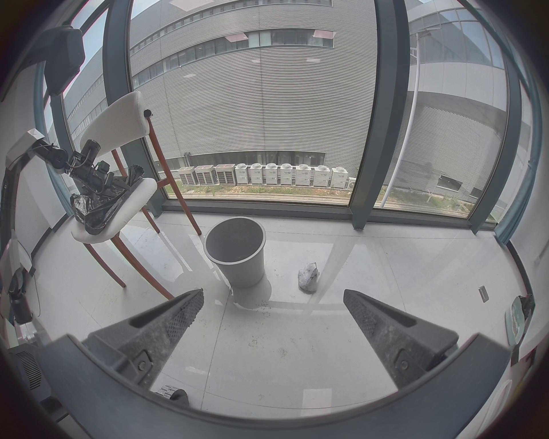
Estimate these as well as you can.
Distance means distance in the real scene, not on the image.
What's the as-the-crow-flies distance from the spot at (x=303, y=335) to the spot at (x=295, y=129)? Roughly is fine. 33 inches or so.
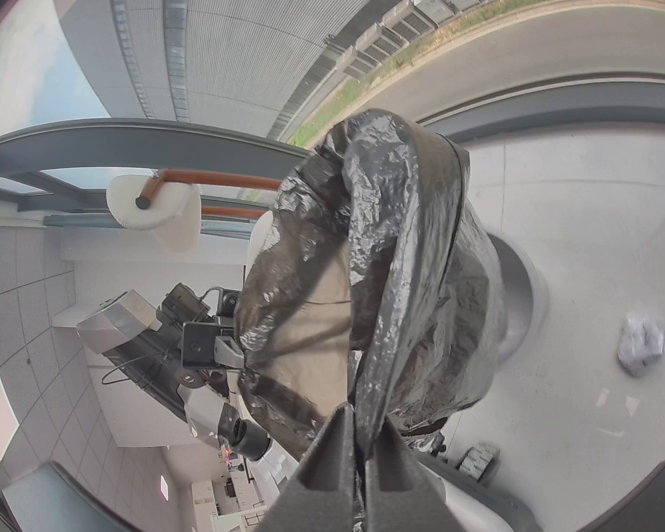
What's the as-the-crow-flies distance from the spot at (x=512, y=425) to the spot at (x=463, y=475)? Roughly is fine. 7 inches or so.
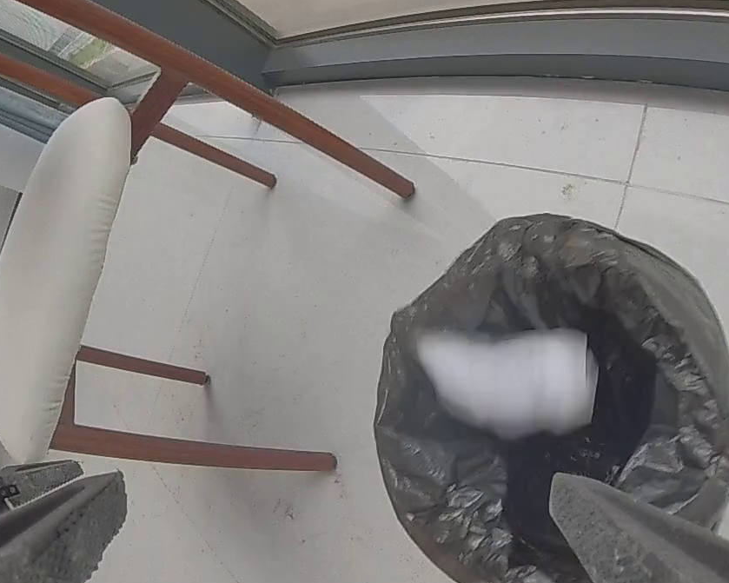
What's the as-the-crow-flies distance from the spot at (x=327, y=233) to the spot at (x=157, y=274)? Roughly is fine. 22 inches or so.
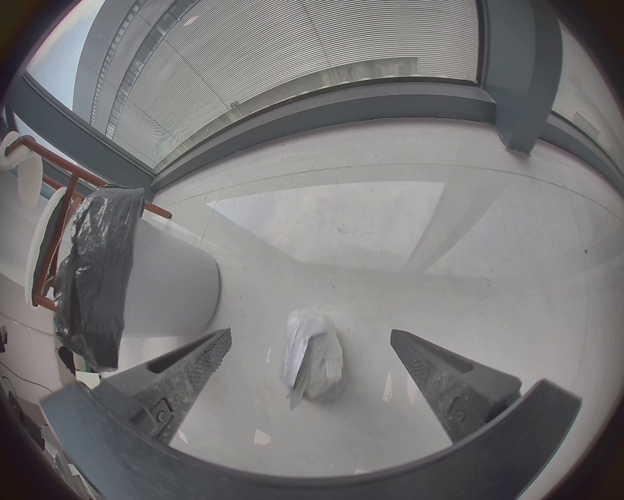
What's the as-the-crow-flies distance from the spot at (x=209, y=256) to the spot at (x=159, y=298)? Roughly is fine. 6 inches or so.
